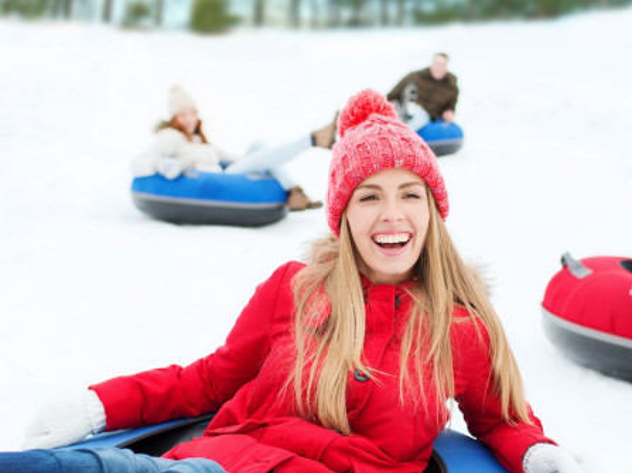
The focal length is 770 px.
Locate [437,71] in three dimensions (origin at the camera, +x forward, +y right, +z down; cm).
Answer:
(806, 130, -177)

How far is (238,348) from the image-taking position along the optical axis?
6.34ft

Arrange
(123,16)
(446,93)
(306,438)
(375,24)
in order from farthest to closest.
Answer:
(375,24), (123,16), (446,93), (306,438)

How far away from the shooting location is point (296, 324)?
1.81 metres

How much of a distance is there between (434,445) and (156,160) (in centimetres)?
419

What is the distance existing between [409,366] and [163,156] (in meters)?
4.30

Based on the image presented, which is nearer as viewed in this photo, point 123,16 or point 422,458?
point 422,458

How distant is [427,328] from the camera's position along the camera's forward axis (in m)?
1.76

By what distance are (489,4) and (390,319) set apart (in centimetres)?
3252

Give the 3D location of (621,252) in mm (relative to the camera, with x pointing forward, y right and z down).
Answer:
(4981, 2039, 109)

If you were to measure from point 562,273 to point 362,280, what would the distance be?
192cm

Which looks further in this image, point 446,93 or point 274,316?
point 446,93

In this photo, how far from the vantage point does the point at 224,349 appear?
1974 millimetres

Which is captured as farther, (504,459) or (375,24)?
(375,24)

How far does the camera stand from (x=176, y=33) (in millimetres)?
19874

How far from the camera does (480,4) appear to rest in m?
32.0

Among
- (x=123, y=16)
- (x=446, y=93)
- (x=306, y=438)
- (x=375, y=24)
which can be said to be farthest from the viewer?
(x=375, y=24)

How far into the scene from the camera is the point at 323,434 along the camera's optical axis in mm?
1665

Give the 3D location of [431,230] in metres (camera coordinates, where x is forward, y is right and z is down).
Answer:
(1.82, 0.28, -0.01)

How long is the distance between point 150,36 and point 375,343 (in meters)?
17.5

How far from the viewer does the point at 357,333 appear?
173 cm

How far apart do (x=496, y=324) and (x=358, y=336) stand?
34 centimetres

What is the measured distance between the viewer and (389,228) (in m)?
1.78
